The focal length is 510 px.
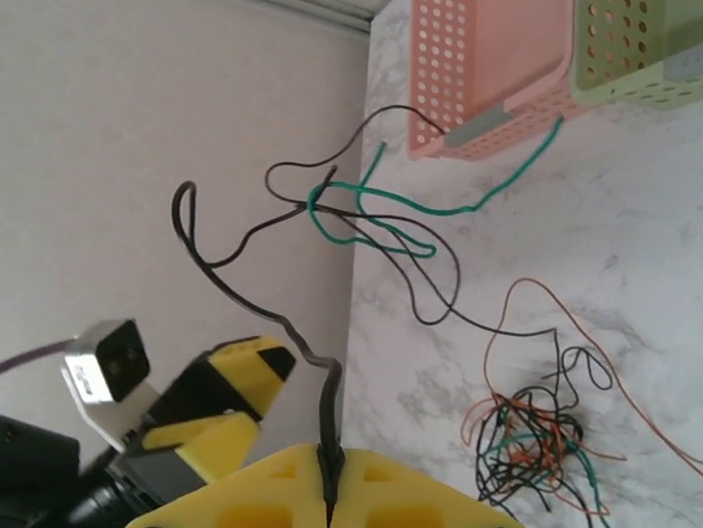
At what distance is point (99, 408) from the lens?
0.296 metres

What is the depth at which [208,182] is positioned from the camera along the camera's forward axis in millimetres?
788

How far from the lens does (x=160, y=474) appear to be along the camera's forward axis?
0.844ft

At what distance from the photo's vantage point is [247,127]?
82.2 centimetres

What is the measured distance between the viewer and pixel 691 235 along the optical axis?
0.351 m

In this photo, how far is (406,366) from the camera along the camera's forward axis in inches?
25.56

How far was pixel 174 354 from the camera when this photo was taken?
74.8cm

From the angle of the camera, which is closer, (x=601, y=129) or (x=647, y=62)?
(x=647, y=62)

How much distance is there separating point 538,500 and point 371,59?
0.686 m

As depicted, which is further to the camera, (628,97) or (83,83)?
(83,83)

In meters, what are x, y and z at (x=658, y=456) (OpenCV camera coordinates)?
(0.209, 0.131, 0.354)

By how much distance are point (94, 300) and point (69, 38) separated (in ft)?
1.229

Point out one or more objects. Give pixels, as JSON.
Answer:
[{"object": "black strand", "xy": [328, 410]}]

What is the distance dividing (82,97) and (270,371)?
0.586 m

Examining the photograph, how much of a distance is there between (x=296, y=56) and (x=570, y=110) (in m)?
0.563

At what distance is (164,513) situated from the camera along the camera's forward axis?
0.066 meters

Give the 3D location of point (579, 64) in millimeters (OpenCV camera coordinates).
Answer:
(152, -133, 351)

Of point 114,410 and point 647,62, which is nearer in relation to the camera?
point 114,410
